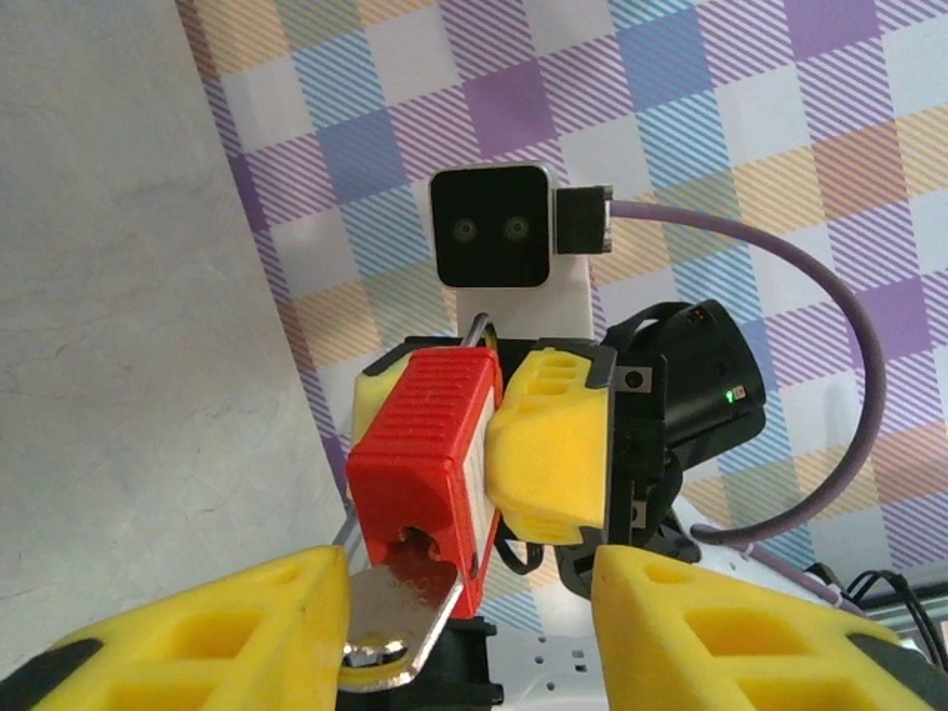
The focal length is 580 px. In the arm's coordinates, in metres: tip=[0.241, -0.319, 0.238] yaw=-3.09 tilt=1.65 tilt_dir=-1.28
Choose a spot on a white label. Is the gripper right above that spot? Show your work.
White label: at (482, 510)
Going straight down, the gripper lands at: (419, 592)
Gap right in the picture ≈ 0.002 m
Gap up in the picture ≈ 0.026 m
Picture right, in the arm's axes = (cos(yaw), sin(yaw)) = (cos(-3.09), sin(-3.09)) = (-0.999, -0.052)
Picture up, in the arm's axes = (-sin(yaw), cos(yaw)) = (0.052, -0.999)
Move = gap right × picture right + gap up × picture up = 0.002 × (-0.999, -0.052) + 0.026 × (0.052, -0.999) = (-0.001, -0.026) m
New position = tip + move = (0.241, -0.319) + (-0.001, -0.026) = (0.240, -0.345) m
Length of the move = √((-0.001)² + (-0.026)²) = 0.026 m
Lined up (within 0.02 m)? 0.026 ≥ 0.02, so no
